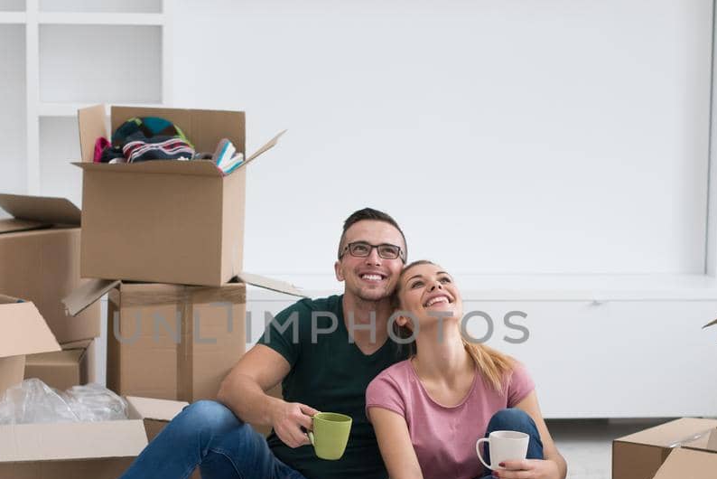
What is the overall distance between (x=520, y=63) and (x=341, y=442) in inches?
97.0

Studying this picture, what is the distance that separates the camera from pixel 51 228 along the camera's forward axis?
4.03 meters

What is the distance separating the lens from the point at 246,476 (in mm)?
2845

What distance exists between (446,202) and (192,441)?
2.13 metres

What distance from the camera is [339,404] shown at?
2.95 meters

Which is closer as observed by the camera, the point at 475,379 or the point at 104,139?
the point at 475,379

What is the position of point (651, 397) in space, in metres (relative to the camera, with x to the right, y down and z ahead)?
(0.96, 0.52, 4.37)

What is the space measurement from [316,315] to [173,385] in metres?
0.74

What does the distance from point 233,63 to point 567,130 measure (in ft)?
3.95

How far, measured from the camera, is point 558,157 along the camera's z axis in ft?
15.7

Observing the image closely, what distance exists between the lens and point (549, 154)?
4789 millimetres

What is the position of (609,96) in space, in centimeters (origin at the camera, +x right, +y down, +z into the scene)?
(89, -50, 480)

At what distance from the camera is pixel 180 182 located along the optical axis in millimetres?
3505

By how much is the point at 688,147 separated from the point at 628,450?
1.88 meters

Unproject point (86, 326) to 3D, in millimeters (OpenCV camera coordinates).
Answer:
(-814, 260, 3963)

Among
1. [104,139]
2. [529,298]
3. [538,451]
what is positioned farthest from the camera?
[529,298]

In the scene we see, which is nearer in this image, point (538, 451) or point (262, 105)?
point (538, 451)

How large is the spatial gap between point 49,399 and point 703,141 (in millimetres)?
2619

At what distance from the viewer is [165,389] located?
3.58 meters

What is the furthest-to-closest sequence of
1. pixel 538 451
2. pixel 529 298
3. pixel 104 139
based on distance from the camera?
pixel 529 298 → pixel 104 139 → pixel 538 451

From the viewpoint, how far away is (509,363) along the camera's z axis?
282 centimetres

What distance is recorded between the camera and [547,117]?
478cm

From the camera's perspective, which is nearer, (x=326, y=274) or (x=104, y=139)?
(x=104, y=139)
